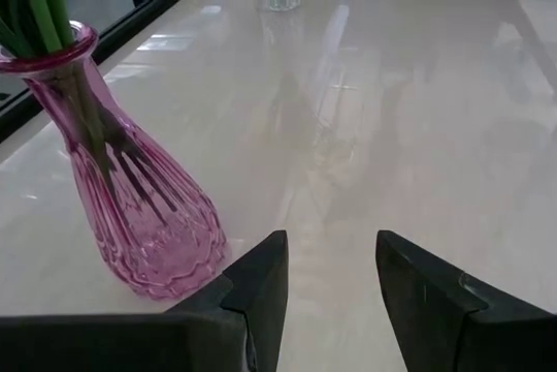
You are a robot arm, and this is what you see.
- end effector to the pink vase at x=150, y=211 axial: 54 mm.
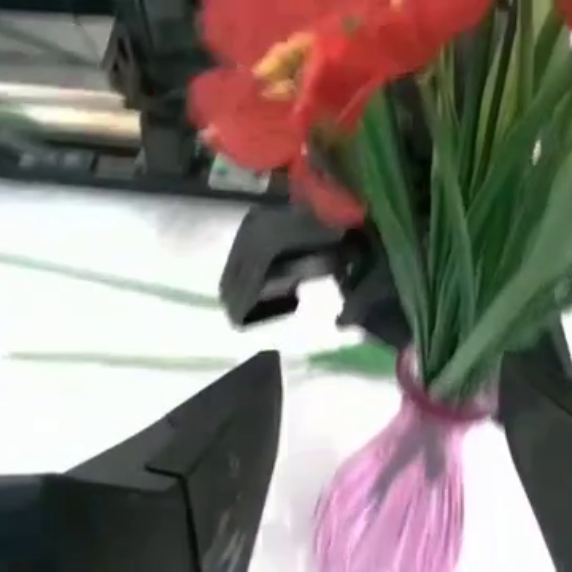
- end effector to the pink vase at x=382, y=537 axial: 93 mm.
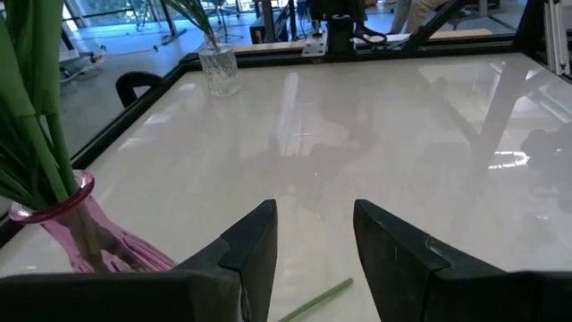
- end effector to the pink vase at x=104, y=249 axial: 34 mm.
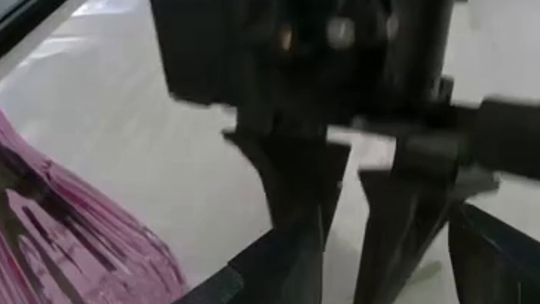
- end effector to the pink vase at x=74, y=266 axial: 45 mm.
